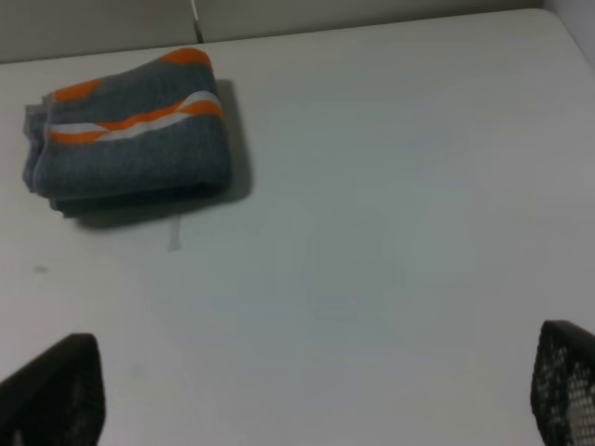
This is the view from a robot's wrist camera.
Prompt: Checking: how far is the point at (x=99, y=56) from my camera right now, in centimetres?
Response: 66.9 centimetres.

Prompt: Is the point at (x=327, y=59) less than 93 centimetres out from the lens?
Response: Yes.

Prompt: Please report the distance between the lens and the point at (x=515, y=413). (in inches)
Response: 13.9 inches.

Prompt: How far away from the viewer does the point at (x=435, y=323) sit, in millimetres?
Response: 397 millimetres.

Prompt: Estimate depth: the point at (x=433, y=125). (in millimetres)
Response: 534 millimetres.

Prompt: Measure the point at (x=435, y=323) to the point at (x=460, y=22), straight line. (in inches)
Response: 15.7 inches.

